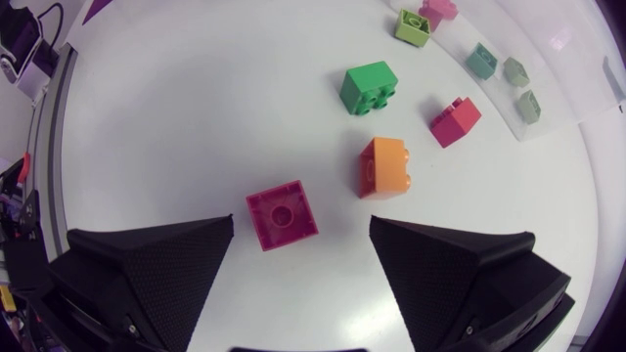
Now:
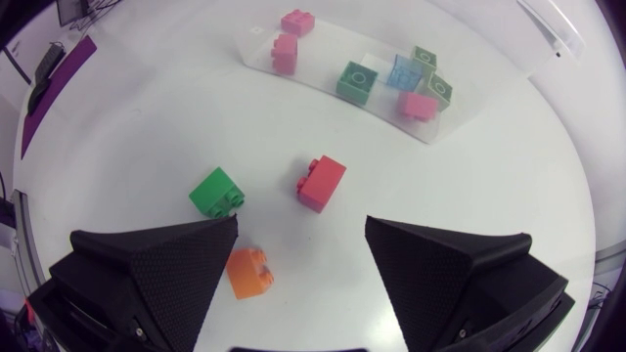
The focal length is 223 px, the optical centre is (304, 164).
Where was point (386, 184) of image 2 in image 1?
[490, 152]
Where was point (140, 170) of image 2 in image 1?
[263, 43]
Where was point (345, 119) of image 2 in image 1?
[469, 87]
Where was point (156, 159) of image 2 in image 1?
[288, 40]
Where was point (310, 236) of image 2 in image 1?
[433, 164]
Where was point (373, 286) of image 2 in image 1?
hidden
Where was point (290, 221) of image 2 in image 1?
[419, 143]
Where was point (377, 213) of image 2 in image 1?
[480, 171]
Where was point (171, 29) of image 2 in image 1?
out of view
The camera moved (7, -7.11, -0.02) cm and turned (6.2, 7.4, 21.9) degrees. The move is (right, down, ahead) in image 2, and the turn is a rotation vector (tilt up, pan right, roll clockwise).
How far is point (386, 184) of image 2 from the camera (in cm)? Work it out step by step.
In image 1: (490, 152)
Lens distortion: too large to triangulate
Depth ≈ 18.0 cm
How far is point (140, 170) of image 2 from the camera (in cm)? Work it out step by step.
In image 1: (263, 43)
Lens distortion: too large to triangulate
Depth ≈ 17.9 cm
